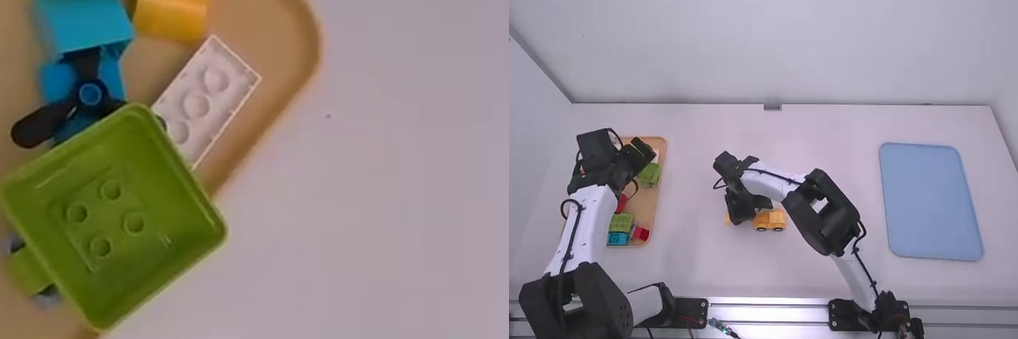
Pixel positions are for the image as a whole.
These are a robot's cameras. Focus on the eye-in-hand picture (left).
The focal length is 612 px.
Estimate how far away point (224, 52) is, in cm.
29.0
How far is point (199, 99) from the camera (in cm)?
28.4
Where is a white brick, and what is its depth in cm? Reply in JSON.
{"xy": [208, 100], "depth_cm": 28.3}
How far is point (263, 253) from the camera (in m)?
0.296
